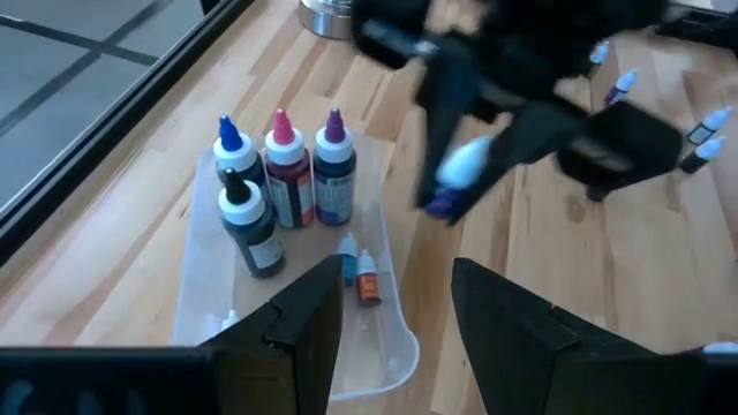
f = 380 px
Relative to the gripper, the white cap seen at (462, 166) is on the right.
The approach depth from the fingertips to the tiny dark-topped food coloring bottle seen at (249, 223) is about five inches.
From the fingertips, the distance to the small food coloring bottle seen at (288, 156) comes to seven inches.
